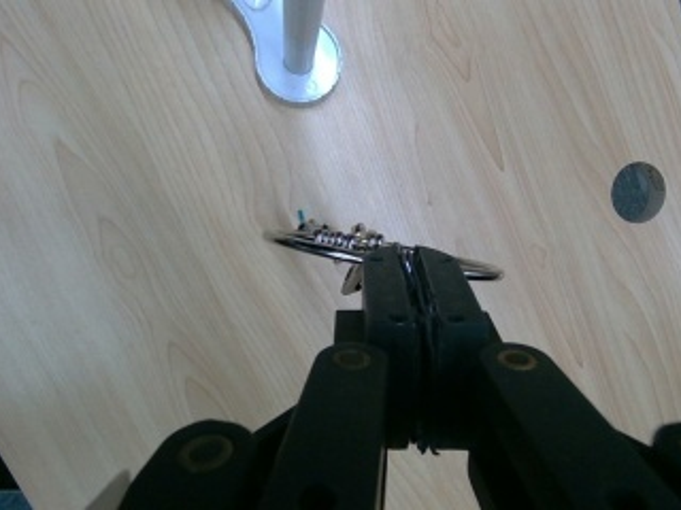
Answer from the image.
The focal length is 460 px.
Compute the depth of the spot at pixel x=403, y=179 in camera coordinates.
33.8 centimeters

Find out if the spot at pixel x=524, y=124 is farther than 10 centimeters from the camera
yes

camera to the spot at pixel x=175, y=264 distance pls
32.6 centimeters

